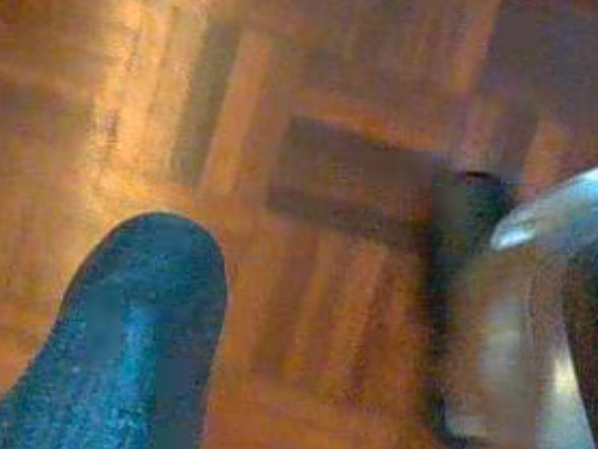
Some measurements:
> Compare the depth of the spot at (98, 141) and the spot at (104, 415). Which is farther?
the spot at (98, 141)
> Compare the depth of the spot at (109, 365) and the spot at (508, 178). Which is farther?
the spot at (508, 178)
> I'd like the distance from the camera to the spot at (80, 72). Measure in cm.
68.3 cm
> Find the depth of the spot at (389, 374). Measure in cm.
67.9 cm
